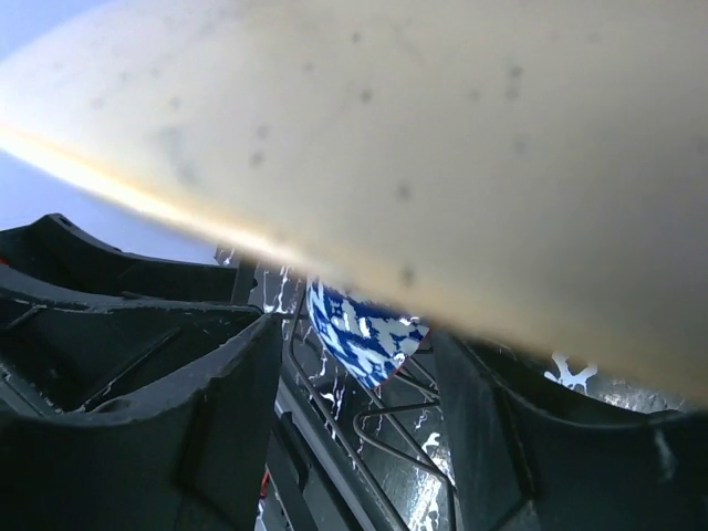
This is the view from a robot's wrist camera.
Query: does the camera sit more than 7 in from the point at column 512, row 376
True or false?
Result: False
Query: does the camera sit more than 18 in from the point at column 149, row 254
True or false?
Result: True
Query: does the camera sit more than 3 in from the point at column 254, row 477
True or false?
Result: True
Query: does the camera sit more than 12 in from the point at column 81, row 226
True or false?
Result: True
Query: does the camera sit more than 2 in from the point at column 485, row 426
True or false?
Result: True
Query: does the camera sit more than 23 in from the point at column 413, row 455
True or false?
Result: False
